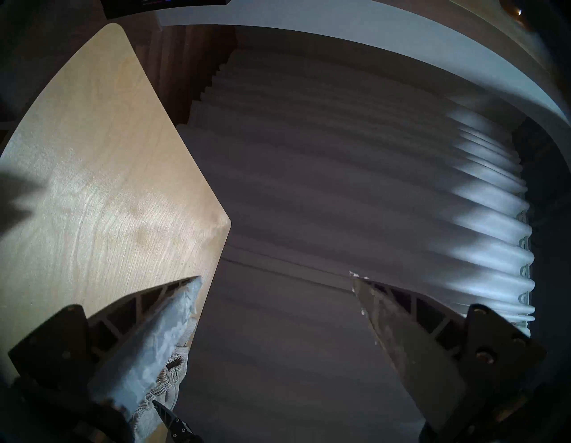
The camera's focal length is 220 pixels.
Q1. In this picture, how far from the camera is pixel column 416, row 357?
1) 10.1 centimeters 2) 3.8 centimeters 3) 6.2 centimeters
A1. 3

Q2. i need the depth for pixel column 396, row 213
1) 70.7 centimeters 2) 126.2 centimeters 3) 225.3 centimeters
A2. 2

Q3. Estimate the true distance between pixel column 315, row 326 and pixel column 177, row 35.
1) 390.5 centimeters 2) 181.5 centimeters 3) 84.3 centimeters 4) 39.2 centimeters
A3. 2

